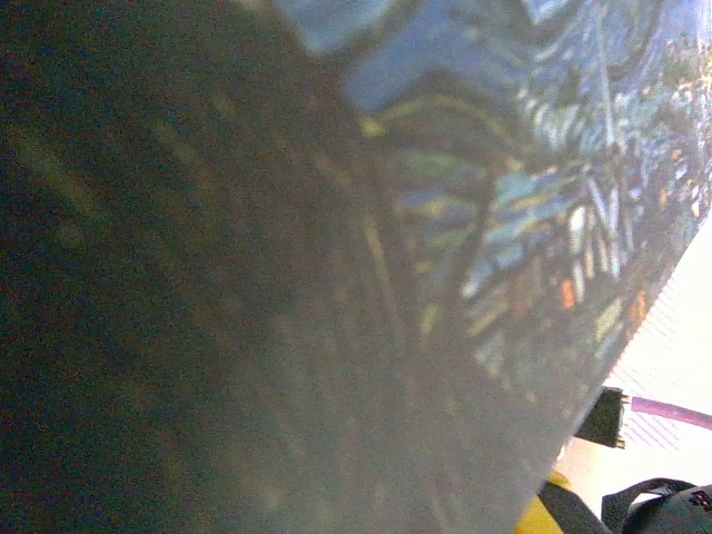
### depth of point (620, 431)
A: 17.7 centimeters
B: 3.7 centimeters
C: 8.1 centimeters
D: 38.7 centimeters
A

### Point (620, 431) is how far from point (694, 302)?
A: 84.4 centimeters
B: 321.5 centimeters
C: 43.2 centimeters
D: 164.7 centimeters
C

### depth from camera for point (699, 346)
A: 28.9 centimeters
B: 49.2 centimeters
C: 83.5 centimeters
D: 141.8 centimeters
B

